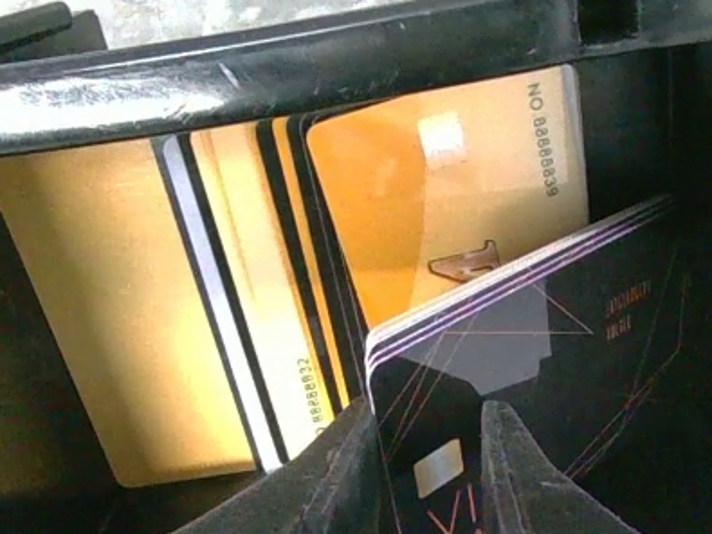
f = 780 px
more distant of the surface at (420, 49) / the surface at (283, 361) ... the surface at (283, 361)
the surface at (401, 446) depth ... 14.1 cm
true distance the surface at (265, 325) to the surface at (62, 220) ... 5.5 cm
